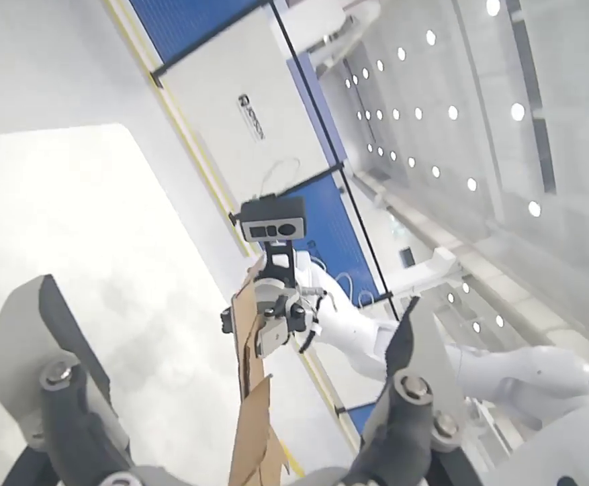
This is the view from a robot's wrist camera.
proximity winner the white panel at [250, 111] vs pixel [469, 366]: pixel [469, 366]
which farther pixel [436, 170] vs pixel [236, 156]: pixel [436, 170]
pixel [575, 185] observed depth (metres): 4.24
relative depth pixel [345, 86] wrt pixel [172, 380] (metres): 6.76
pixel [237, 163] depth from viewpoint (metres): 3.12
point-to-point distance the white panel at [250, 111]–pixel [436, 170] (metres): 4.70
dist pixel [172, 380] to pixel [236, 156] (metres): 2.87
